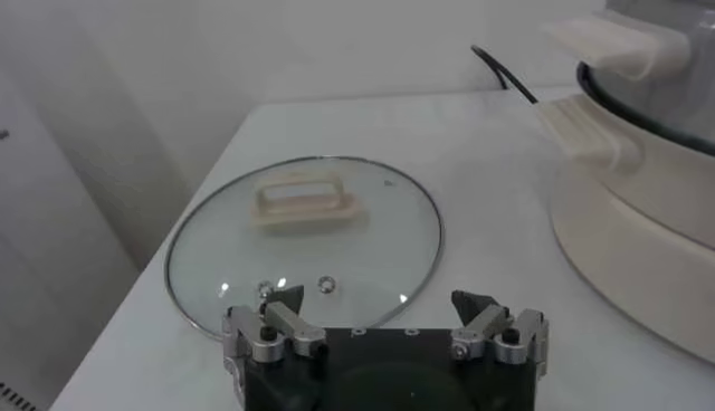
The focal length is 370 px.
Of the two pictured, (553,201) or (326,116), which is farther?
(326,116)

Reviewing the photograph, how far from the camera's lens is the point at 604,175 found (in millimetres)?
258

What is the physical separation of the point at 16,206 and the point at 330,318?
50.1cm

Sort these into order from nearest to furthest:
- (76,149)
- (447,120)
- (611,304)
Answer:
(611,304), (447,120), (76,149)

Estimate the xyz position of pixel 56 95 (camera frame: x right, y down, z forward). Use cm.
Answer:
(-54.1, -19.9, 64.9)

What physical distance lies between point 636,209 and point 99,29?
74.9cm

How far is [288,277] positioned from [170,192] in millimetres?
573

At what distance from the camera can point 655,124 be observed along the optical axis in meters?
0.218

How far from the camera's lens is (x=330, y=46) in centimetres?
60.3

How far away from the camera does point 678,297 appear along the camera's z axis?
238 mm

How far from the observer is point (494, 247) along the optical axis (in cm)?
35.2

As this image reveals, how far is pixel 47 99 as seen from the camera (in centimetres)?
65.5

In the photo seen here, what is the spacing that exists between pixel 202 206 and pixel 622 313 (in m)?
0.421

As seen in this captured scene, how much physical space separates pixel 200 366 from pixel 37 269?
430mm

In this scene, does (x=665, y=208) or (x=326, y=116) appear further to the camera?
(x=326, y=116)

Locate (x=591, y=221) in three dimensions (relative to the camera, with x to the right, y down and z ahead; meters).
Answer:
(0.185, 0.012, 0.291)

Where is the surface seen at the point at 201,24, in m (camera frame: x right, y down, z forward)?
(-0.251, -0.291, 0.580)

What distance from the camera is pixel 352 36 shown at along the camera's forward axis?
0.594 meters

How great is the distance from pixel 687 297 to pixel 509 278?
0.118 m

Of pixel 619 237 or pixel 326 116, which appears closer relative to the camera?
pixel 619 237

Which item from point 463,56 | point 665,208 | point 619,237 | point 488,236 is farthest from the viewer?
point 463,56

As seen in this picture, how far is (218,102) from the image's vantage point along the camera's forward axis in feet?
2.167

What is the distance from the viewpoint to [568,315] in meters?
0.289
